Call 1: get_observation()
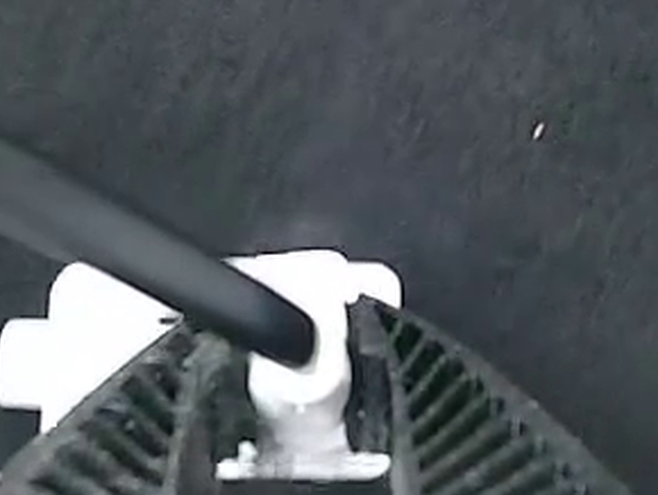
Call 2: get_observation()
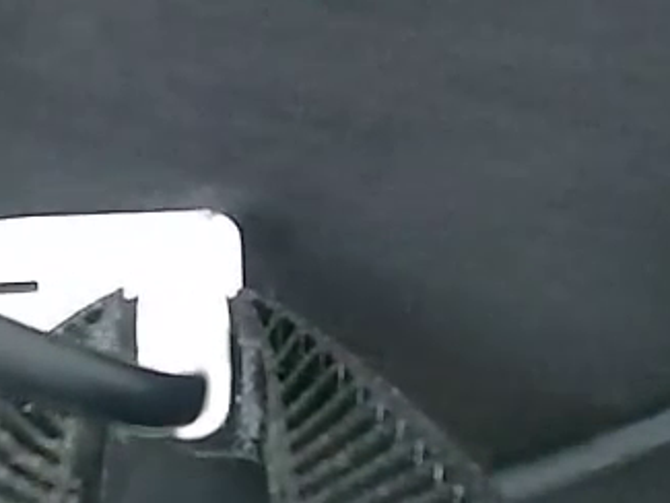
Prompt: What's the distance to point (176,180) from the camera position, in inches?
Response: 5.5 inches

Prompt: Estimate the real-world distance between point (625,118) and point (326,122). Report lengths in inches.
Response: 1.8 inches

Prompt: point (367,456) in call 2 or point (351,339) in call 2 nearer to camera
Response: point (367,456) in call 2

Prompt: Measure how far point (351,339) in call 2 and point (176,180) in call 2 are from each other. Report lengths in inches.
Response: 1.4 inches

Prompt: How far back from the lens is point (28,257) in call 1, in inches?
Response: 6.4 inches

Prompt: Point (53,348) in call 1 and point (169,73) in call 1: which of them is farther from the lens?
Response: point (169,73) in call 1

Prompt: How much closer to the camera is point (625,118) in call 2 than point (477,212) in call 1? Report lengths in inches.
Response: 0.9 inches

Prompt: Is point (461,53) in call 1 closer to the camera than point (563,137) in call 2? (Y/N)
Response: N

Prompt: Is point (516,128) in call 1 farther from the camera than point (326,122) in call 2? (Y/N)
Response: Y

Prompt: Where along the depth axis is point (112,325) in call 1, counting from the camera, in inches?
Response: 5.7 inches

